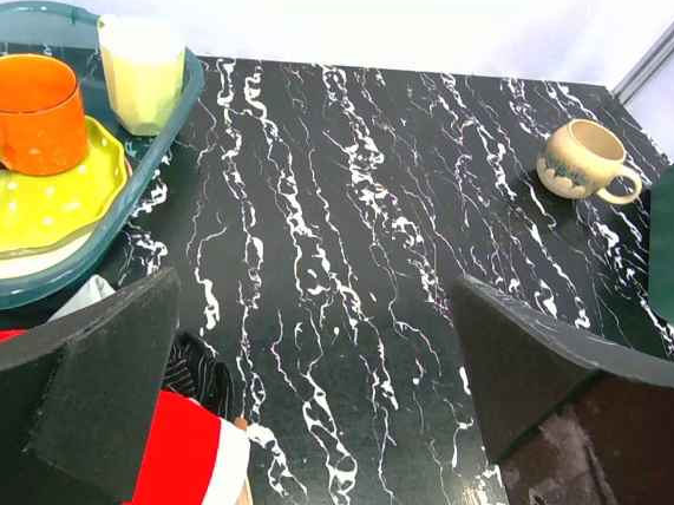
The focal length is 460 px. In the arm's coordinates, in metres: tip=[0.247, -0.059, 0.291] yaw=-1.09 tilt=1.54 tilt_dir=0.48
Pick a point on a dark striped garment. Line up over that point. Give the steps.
Dark striped garment: at (197, 369)
Where the gripper would land: (239, 464)
Error right in the picture ~ -0.042 m
Error up in the picture ~ 0.045 m
Picture right, in the arm's axes = (cos(yaw), sin(yaw)) = (cos(-1.09), sin(-1.09)) = (0.462, -0.887)
Picture up, in the arm's axes = (-sin(yaw), cos(yaw)) = (0.887, 0.462)
Move = error right * picture right + error up * picture up = -0.042 * (0.462, -0.887) + 0.045 * (0.887, 0.462) = (0.021, 0.058) m
Target = tip + move = (0.247, -0.059) + (0.021, 0.058) = (0.268, -0.001) m
Distance to move = sqrt(0.021**2 + 0.058**2) = 0.062 m
Lined up to begin with (within 0.02 m)? 0.062 >= 0.02, so no
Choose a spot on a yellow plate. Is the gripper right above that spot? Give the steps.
Yellow plate: at (14, 204)
Where the gripper would land: (239, 464)
Error right in the picture ~ -0.237 m
Error up in the picture ~ 0.199 m
Picture right, in the arm's axes = (cos(yaw), sin(yaw)) = (cos(-1.09), sin(-1.09)) = (0.462, -0.887)
Picture up, in the arm's axes = (-sin(yaw), cos(yaw)) = (0.887, 0.462)
Move = error right * picture right + error up * picture up = -0.237 * (0.462, -0.887) + 0.199 * (0.887, 0.462) = (0.067, 0.302) m
Target = tip + move = (0.247, -0.059) + (0.067, 0.302) = (0.314, 0.243) m
Distance to move = sqrt(0.067**2 + 0.302**2) = 0.309 m
Lined up (within 0.02 m)? 0.309 >= 0.02, so no
